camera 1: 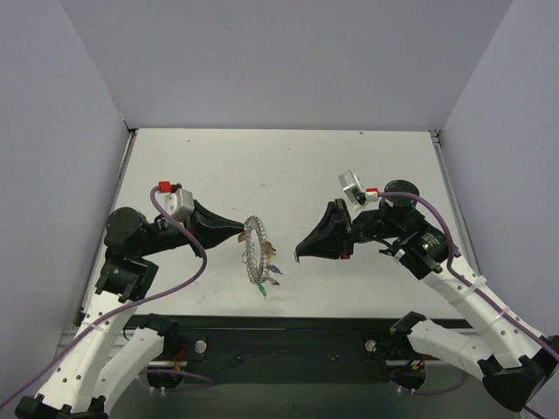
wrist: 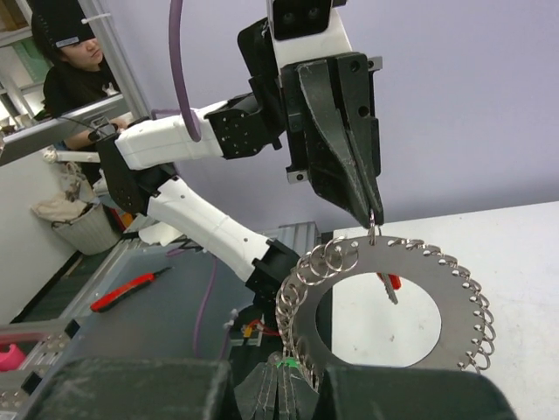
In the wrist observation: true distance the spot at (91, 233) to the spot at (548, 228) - 74 inches
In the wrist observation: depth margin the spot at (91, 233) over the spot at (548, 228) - 47 inches
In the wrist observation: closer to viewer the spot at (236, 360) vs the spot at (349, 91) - the spot at (349, 91)
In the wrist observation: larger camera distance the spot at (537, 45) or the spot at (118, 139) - the spot at (537, 45)
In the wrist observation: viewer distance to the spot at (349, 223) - 31 inches
